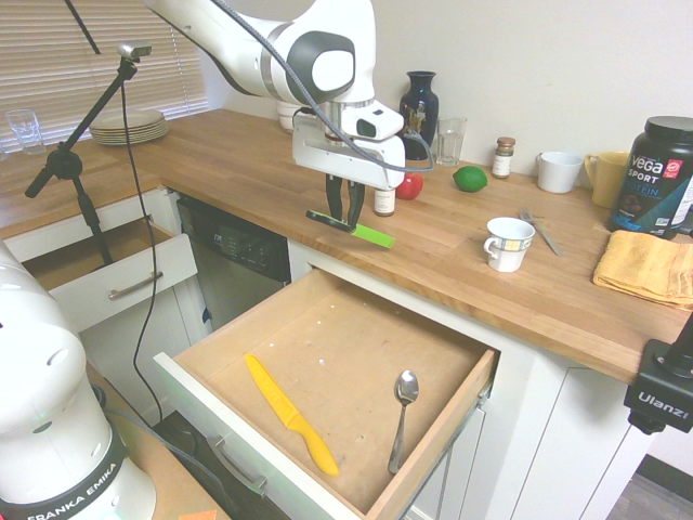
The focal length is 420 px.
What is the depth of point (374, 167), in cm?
63.0
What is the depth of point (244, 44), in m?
0.532
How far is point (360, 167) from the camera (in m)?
0.645
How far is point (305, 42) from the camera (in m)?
0.485
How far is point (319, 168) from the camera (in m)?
0.695
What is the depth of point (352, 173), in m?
0.659
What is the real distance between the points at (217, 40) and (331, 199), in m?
0.294
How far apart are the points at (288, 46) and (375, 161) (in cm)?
20.4
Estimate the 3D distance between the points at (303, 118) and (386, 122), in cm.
16.1
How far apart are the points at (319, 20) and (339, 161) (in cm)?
20.8
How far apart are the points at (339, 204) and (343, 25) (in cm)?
28.0
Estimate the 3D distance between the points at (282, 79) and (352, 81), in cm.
9.7
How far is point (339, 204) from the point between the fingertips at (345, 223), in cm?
3.9
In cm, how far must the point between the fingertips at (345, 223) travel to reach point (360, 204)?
5.0
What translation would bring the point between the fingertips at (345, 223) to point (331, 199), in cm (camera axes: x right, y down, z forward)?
-2.4, -3.9, -2.1
